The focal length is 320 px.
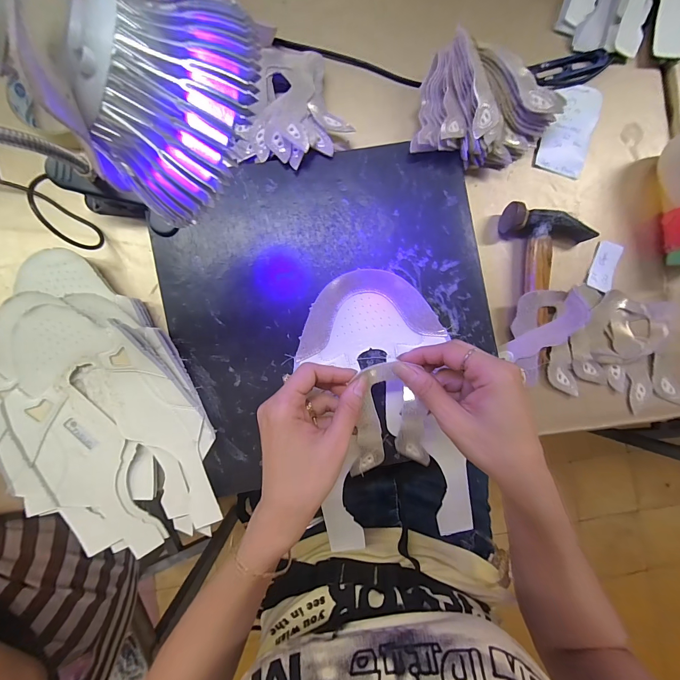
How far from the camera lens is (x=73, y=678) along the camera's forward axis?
36.7 centimetres

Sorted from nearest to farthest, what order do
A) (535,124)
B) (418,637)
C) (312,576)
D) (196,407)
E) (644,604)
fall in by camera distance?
(418,637), (196,407), (535,124), (312,576), (644,604)

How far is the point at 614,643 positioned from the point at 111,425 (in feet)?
1.56

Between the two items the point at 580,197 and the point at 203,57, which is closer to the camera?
the point at 203,57

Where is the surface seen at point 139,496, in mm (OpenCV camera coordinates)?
(-198, 155, 316)

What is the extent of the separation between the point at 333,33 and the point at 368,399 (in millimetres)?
382

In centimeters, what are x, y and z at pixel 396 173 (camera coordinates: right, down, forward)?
(5.5, -16.2, 31.2)

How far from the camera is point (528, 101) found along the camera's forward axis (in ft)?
0.98

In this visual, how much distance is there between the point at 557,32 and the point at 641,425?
3.571ft

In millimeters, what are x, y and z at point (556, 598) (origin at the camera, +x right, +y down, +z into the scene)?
(178, 212, 263)

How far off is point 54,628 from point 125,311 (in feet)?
1.24

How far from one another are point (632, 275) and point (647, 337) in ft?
0.22

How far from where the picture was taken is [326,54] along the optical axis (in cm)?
33.1

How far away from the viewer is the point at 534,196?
13.30 inches

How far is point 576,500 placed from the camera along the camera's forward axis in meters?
1.12

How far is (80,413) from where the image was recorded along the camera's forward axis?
30.6 cm

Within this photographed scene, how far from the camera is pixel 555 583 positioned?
25.8 cm

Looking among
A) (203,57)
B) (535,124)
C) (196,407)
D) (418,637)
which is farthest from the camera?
(535,124)

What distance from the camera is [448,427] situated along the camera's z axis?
0.24m

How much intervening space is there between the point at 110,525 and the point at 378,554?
27.4 centimetres

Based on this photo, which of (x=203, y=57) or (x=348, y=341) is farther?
(x=348, y=341)

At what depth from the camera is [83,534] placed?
31.1 centimetres
